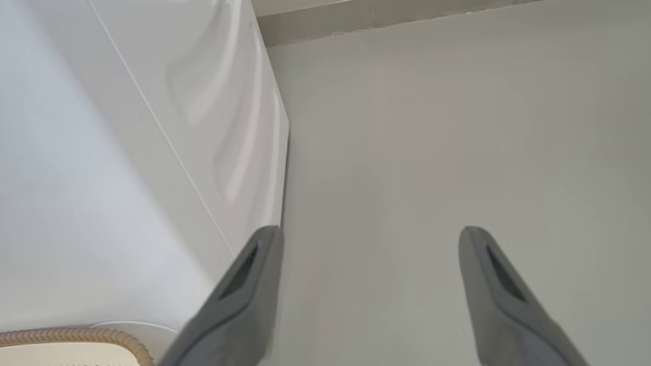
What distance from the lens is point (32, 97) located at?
0.251 metres

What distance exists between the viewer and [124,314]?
0.405m

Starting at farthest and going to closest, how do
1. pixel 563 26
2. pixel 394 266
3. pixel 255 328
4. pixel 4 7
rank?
pixel 563 26 > pixel 394 266 > pixel 4 7 > pixel 255 328

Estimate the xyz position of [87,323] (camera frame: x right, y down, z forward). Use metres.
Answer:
(-0.219, 0.130, 0.414)

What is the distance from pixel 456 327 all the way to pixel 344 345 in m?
0.128

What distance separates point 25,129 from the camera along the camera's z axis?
0.266 m

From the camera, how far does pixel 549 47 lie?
0.855 metres

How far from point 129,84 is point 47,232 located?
12.6cm

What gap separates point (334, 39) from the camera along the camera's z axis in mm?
1064

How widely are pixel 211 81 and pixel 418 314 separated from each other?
0.339 meters

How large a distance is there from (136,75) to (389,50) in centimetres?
75.3

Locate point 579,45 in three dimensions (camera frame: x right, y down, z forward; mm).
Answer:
(494, -269, 842)

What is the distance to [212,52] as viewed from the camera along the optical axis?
46.6 cm

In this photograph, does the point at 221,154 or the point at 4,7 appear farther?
the point at 221,154

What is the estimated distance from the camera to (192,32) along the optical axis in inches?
16.67

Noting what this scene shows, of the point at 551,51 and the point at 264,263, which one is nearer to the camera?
the point at 264,263

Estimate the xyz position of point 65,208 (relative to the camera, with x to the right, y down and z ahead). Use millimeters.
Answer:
(-176, 18, 310)

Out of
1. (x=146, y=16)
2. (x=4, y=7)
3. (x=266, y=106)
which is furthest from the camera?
(x=266, y=106)

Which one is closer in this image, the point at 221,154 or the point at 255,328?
the point at 255,328

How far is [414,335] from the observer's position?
1.591 feet

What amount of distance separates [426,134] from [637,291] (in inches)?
15.20

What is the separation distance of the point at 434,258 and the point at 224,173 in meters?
0.281

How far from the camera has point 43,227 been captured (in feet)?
1.062
